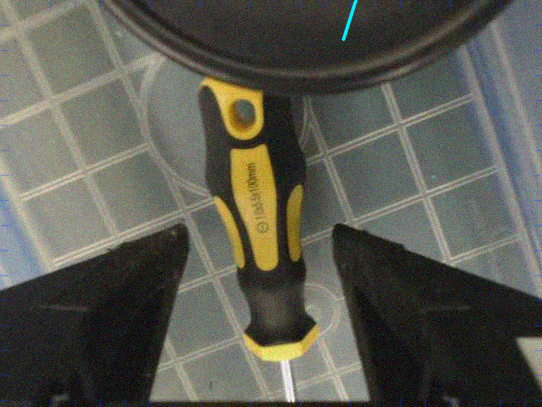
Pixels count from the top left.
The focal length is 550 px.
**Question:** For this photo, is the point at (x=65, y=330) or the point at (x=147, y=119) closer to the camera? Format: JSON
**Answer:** {"estimate": "point at (x=65, y=330)"}

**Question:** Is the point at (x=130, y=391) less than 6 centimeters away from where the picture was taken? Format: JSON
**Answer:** {"estimate": false}

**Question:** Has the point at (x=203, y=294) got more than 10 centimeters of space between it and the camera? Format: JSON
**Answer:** {"estimate": true}

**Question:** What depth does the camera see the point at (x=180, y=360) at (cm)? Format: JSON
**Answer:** {"estimate_cm": 20.6}

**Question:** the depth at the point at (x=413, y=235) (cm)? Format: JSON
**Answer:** {"estimate_cm": 18.5}

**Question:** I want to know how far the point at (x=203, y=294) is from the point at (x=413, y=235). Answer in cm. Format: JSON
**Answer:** {"estimate_cm": 7.7}

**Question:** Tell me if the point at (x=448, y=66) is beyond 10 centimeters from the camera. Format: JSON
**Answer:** {"estimate": true}

